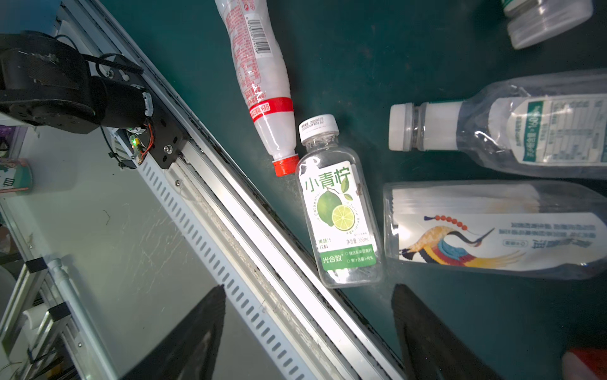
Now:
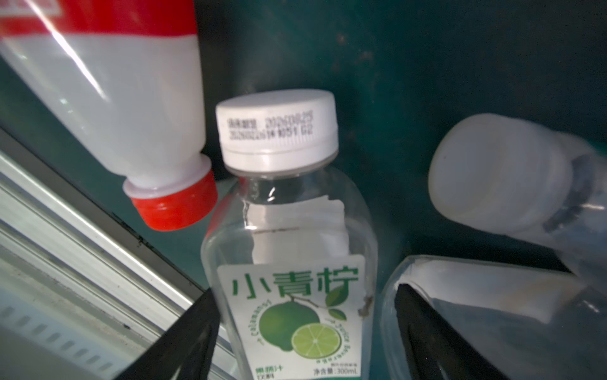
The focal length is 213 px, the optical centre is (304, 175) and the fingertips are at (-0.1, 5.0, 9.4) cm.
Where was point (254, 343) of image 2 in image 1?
[316, 221]
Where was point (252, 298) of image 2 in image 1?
[313, 191]
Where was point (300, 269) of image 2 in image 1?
[327, 171]
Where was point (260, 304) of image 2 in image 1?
[316, 194]
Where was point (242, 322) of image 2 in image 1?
[310, 207]
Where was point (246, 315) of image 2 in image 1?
[311, 202]
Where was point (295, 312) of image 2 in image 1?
[330, 198]
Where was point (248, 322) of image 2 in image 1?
[312, 206]
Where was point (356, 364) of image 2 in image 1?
[366, 232]
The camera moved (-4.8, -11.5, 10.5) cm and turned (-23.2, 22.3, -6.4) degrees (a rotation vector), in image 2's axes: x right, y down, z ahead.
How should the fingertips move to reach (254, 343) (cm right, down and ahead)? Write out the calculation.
In image 1: (316, 221)
Lens distortion: small
Corrected for the turn = (316, 221) rotated by (23.2, -22.3, 6.4) degrees = (229, 129)
Disparity in y = 129 - 343 = -214 px
Pixels from centre = 129 - 175 = -46 px
Depth = (focal length * move down - pixels from centre * move ahead) / disparity = (213 * (-11.5) - (-46) * 10.5) / (-214) = (-2449.5 - (-483)) / (-214) = -1966.5 / (-214) = 9.2 cm
Right of the camera ≈ -2.2 cm
Down from the camera ≈ 6.8 cm
From the fingertips = (right, down, depth) - fingertips = (-2.2, 6.8, 9.2) - (-0.1, 5.0, 9.4) = (-2.1, 1.8, -0.2) cm
Would closing now pinch that exact spot? maybe
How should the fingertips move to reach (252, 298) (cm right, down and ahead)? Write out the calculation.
In image 1: (313, 191)
Lens distortion: small
Corrected for the turn = (313, 191) rotated by (23.2, -22.3, 6.4) degrees = (227, 95)
Disparity in y = 95 - 298 = -203 px
Pixels from centre = 95 - 175 = -80 px
Depth = (focal length * move down - pixels from centre * move ahead) / disparity = (213 * (-11.5) - (-80) * 10.5) / (-203) = (-2449.5 - (-840)) / (-203) = -1609.5 / (-203) = 7.9 cm
Right of the camera ≈ -2.0 cm
Down from the camera ≈ 4.3 cm
From the fingertips = (right, down, depth) - fingertips = (-2.0, 4.3, 7.9) - (-0.1, 5.0, 9.4) = (-1.9, -0.7, -1.5) cm
Would closing now pinch that exact spot? maybe
